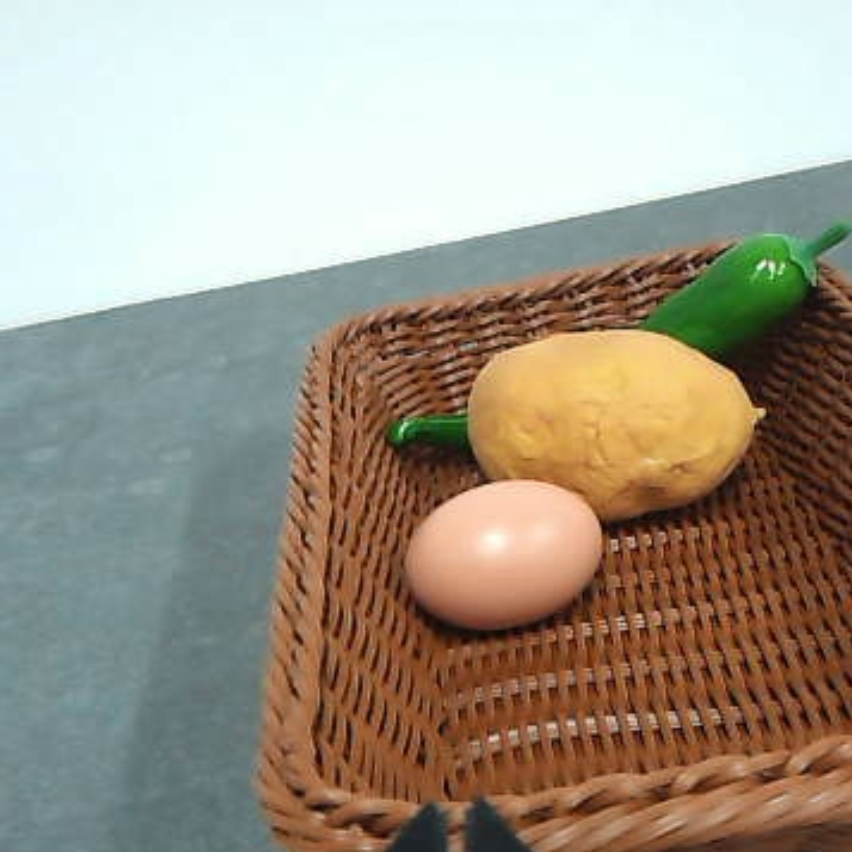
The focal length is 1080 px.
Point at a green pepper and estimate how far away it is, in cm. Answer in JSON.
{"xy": [731, 292], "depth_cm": 38.1}
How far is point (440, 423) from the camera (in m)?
0.409
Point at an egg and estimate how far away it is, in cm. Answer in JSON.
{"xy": [504, 550], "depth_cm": 30.7}
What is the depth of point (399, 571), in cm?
33.5
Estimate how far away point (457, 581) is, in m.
0.308
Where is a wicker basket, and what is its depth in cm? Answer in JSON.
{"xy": [371, 647], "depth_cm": 28.3}
